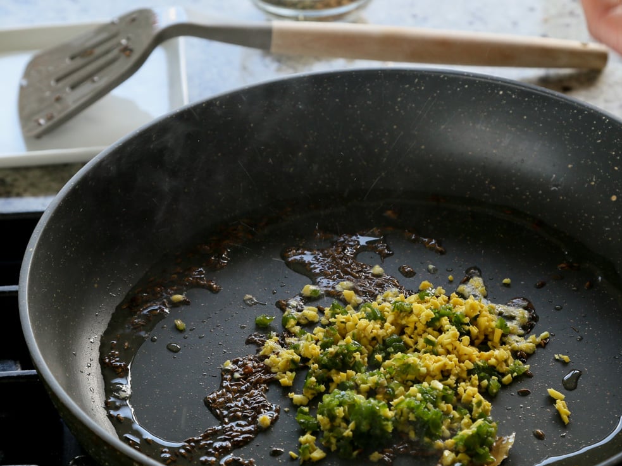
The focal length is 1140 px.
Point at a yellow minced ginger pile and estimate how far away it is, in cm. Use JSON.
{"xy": [401, 372], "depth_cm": 49.7}
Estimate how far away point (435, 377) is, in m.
0.497
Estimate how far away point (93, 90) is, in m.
0.611
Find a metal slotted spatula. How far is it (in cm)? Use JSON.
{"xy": [145, 30], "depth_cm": 62.5}
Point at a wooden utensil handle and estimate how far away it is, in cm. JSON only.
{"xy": [432, 46], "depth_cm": 62.4}
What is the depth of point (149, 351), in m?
0.519
